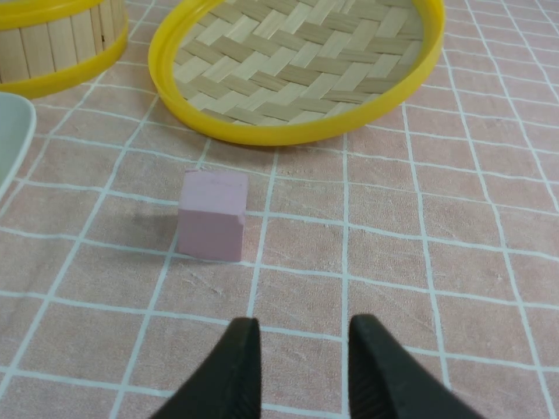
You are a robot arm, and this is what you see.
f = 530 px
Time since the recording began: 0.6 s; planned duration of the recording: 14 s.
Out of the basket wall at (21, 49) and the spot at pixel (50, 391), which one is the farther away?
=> basket wall at (21, 49)
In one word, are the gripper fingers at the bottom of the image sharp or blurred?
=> Blurred
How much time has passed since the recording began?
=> 0.6 s
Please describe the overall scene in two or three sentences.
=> A small pinkish-purple block rests on a surface patterned with brownish-pink tiles and pale grid lines. Behind it are a woven item with a bright yellow rim and part of a similar yellow-edged item, while the edge of a pale object appears at the left. Two dark gripper fingers are visible at the bottom of the image.
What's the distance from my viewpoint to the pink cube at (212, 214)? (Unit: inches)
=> 10
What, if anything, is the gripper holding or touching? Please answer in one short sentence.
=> The gripper is not holding anything.
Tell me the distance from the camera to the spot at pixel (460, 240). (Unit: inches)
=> 13
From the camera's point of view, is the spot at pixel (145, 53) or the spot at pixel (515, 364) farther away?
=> spot at pixel (145, 53)
